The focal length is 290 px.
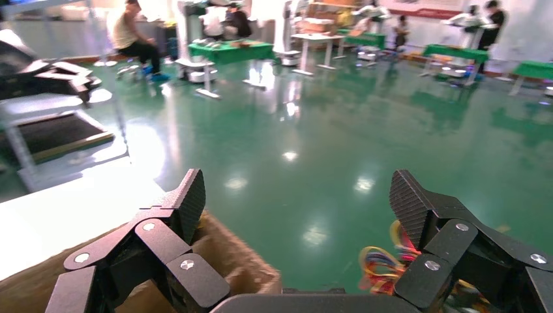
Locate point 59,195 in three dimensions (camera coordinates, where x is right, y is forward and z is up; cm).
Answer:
(-76.1, 97.9, -12.4)

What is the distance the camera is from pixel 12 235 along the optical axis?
81.9 cm

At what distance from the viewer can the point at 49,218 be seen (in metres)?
0.880

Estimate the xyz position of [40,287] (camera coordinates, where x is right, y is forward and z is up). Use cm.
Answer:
(-34.2, 40.6, -18.4)

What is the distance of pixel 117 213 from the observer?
91.0 centimetres

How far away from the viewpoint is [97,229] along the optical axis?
0.852 meters

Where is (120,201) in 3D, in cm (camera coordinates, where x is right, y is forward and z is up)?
(-53.3, 95.7, -14.2)

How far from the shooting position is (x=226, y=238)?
1.556 ft

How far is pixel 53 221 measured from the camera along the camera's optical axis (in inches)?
34.25

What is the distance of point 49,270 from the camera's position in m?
0.410

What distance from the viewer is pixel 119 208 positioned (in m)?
0.927

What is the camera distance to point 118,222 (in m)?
0.888

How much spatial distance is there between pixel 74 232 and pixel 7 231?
0.637 ft

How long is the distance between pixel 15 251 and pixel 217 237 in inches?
27.02
